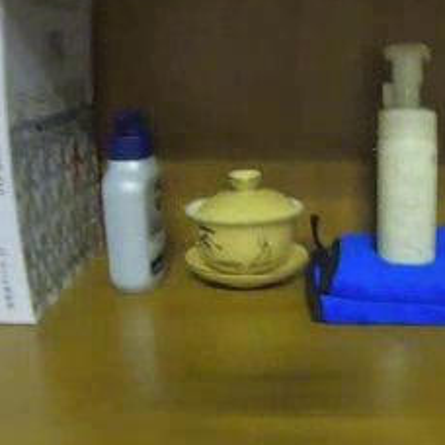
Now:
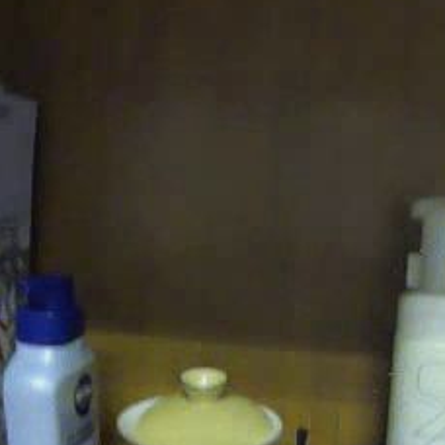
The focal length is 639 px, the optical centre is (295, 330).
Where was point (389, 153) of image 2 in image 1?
[362, 17]
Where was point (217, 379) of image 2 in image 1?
[254, 175]
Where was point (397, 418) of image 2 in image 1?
[383, 197]
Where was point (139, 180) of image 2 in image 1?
[174, 46]
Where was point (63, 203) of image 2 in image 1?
[115, 68]
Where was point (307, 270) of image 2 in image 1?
[307, 104]
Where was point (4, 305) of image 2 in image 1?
[82, 144]
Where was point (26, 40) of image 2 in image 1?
out of view
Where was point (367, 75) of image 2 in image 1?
out of view
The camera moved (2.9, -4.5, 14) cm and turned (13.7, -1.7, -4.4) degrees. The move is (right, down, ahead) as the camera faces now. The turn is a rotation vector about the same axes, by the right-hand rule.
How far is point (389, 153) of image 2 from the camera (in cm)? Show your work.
In image 1: (362, 17)
Lens distortion: too large to triangulate
Estimated depth ≈ 36.9 cm
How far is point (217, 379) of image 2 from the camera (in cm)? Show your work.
In image 1: (254, 175)
Lens distortion: too large to triangulate
Estimated depth ≈ 31.6 cm
